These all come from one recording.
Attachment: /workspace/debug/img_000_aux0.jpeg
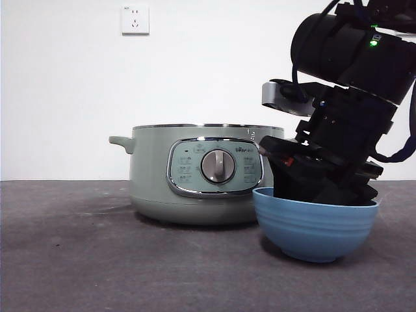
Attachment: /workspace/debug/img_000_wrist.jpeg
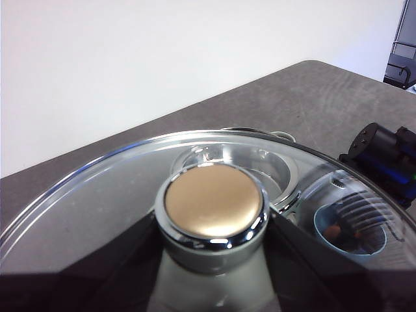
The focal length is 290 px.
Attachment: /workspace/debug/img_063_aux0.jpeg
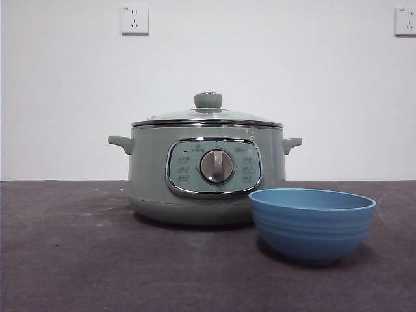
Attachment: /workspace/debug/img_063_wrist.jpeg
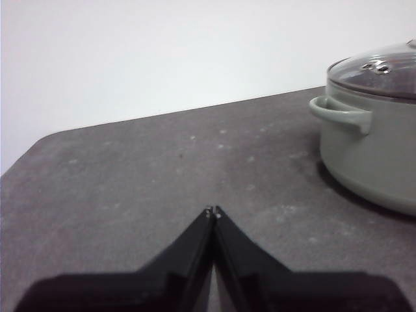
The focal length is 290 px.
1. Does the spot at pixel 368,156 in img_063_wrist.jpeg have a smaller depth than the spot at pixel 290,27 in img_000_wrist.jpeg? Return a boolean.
true
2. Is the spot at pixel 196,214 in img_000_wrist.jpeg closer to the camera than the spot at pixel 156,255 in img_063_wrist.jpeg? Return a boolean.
true
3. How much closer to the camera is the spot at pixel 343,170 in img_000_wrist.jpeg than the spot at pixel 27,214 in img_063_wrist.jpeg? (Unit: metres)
0.235 m
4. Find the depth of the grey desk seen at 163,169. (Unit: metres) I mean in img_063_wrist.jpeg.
0.495 m
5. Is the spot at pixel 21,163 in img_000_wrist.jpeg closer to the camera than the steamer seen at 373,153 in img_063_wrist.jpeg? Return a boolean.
false
